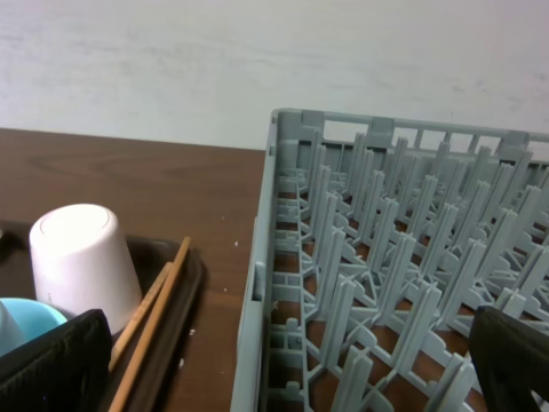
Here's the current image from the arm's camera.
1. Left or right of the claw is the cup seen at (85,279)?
Left, I think.
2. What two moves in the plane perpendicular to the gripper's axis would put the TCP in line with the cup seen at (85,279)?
Move 13.5 centimeters to the left and 8.0 centimeters down.
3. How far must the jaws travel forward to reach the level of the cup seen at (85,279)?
It's 13.5 centimeters.
